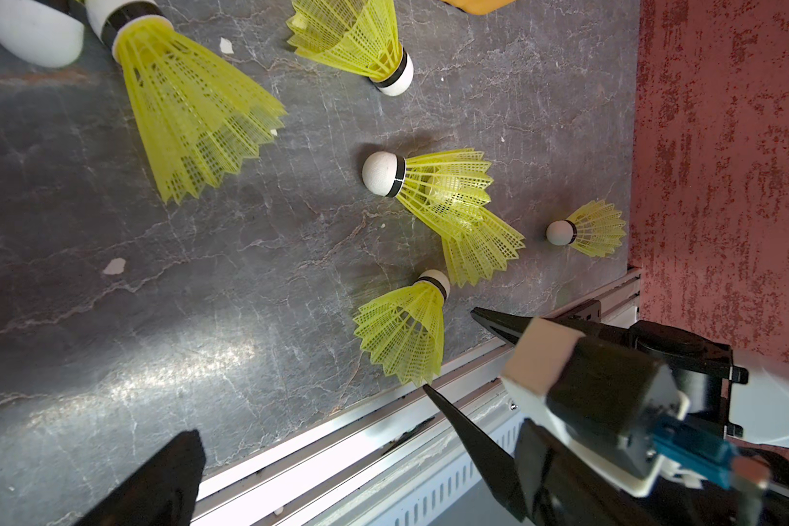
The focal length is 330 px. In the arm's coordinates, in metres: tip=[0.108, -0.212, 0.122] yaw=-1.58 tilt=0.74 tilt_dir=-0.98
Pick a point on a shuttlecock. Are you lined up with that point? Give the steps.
Shuttlecock: pixel (350, 44)
Spot straight below the gripper: (239, 341)
Offset right in the picture ≈ 0.046 m
Offset up in the picture ≈ 0.145 m
Picture right, in the arm's axes = (cos(yaw), sin(yaw)) = (cos(-1.58), sin(-1.58)) = (-0.009, -1.000)
Picture up, in the arm's axes = (-sin(yaw), cos(yaw)) = (1.000, -0.009)
Move = offset right × picture right + offset up × picture up = 0.046 × (-0.009, -1.000) + 0.145 × (1.000, -0.009) = (0.145, -0.047) m
New position = tip + move = (0.108, -0.212) + (0.145, -0.047) = (0.253, -0.259) m
Distance to move = √(0.145² + (-0.047)²) = 0.152 m
Lined up (within 0.02 m)? 0.152 ≥ 0.02, so no
